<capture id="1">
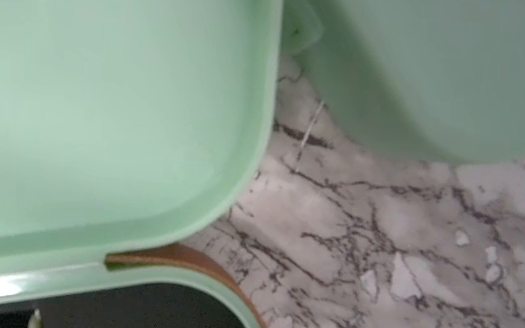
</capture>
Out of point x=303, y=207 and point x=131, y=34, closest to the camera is point x=131, y=34.
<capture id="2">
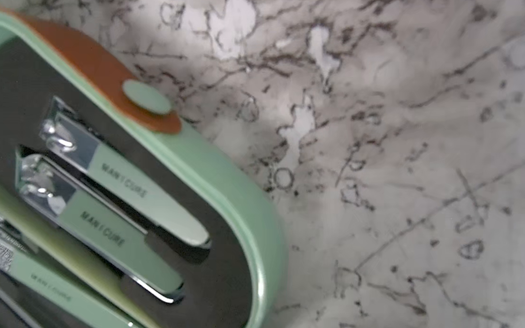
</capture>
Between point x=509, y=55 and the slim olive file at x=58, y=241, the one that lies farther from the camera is the slim olive file at x=58, y=241.
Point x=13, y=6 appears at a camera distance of 0.105 m.
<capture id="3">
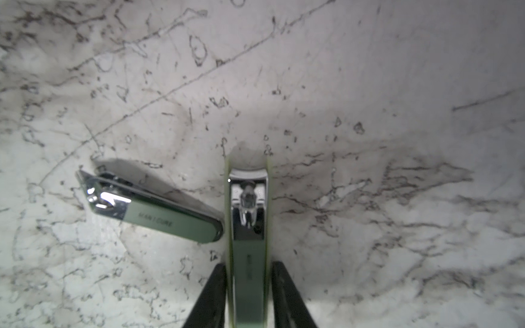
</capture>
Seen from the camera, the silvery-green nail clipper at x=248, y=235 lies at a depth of 0.084 m.
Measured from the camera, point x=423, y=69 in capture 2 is 0.070 m away.
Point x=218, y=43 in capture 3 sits 0.076 m from the camera.
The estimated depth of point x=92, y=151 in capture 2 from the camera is 0.086 m.
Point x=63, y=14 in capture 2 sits 0.099 m from the camera.
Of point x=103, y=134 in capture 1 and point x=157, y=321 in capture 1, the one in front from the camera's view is point x=103, y=134 in capture 1.
